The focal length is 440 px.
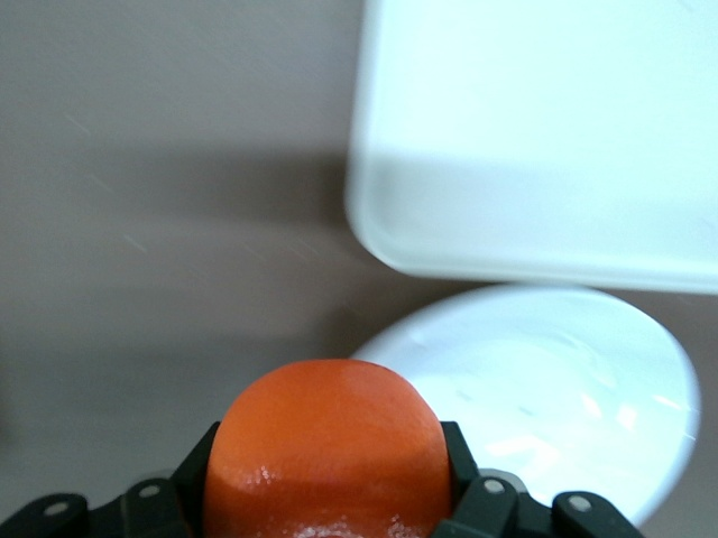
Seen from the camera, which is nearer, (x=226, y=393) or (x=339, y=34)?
(x=339, y=34)

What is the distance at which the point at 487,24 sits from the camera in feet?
0.609

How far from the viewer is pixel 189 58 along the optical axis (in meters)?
0.180

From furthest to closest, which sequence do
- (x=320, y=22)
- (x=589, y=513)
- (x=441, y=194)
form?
(x=441, y=194), (x=320, y=22), (x=589, y=513)

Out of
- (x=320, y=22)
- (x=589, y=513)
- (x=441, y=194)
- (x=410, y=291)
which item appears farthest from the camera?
(x=410, y=291)

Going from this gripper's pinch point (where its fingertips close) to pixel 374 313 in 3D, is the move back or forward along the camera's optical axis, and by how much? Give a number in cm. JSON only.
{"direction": "forward", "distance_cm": 7.2}

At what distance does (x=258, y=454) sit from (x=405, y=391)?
4.7 cm

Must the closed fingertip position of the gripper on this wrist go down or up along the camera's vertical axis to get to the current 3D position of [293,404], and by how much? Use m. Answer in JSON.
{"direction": "up", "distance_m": 0.026}

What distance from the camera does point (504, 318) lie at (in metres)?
0.233

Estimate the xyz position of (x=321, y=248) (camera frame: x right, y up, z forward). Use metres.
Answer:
(-0.021, 0.013, 0.219)

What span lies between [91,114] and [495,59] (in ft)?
0.579

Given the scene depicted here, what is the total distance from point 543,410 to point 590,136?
16.7 cm

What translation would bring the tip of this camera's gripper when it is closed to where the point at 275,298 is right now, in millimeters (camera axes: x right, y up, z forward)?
(-35, 49, 62)

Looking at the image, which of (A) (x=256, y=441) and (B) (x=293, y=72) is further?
(B) (x=293, y=72)

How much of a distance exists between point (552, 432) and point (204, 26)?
0.978ft

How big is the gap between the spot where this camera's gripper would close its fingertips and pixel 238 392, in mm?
101

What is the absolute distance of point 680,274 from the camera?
9.63 inches

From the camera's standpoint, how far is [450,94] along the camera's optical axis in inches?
7.67

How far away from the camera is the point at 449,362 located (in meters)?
0.250

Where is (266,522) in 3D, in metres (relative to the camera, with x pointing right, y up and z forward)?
(-0.023, -0.060, 0.103)

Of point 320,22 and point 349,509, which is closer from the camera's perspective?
point 349,509

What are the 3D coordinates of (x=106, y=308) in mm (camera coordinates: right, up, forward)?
(-129, -18, 217)

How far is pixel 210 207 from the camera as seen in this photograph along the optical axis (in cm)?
20.4

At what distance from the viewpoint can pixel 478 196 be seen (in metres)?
0.214

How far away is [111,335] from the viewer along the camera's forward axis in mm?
223

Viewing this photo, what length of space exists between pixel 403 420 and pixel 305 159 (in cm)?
12.9

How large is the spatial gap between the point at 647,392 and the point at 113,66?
0.329 meters
